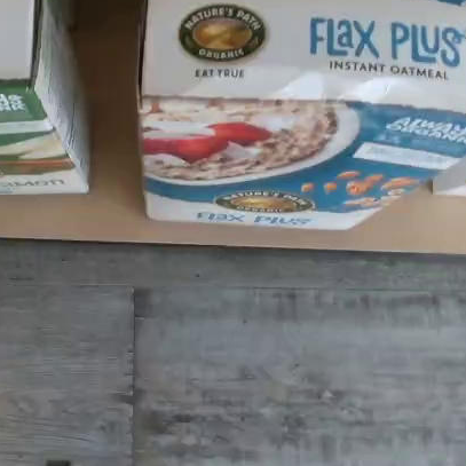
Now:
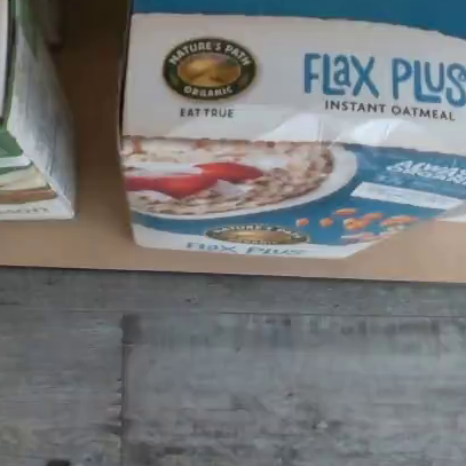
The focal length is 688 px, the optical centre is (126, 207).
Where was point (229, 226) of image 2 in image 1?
[238, 192]
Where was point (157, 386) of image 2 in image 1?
[167, 357]
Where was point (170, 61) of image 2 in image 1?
[185, 26]
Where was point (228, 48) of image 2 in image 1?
[239, 14]
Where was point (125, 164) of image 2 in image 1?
[143, 124]
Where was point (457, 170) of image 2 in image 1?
[451, 126]
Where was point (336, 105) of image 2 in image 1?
[339, 65]
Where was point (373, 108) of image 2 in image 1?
[374, 67]
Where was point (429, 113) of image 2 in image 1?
[426, 73]
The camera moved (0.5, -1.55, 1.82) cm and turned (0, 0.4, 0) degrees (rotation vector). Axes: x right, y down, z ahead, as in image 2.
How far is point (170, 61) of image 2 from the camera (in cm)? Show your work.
Match in image 1: (185, 26)
Lens distortion: small
Corrected for the turn = (185, 26) rotated by (0, -0.4, 0) degrees = (180, 26)
Parallax in y = 26 - 61 = -35 px
Pixels from centre = 26 - 207 = -181 px
Depth = (focal length × move down - pixels from centre × move ahead) / parallax = (688 × (-1.55) - (-181) × 1.82) / (-35) = (-1066.4 - (-329.42)) / (-35) = -736.98 / (-35) = 21.1 cm
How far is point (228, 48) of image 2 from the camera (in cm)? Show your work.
Match in image 1: (239, 14)
Lens distortion: small
Corrected for the turn = (239, 14) rotated by (0, -0.4, 0) degrees = (234, 14)
Parallax in y = 14 - 48 = -34 px
Pixels from centre = 14 - 207 = -193 px
Depth = (focal length × move down - pixels from centre × move ahead) / parallax = (688 × (-1.55) - (-193) × 1.82) / (-34) = (-1066.4 - (-351.26)) / (-34) = -715.14 / (-34) = 21.0 cm
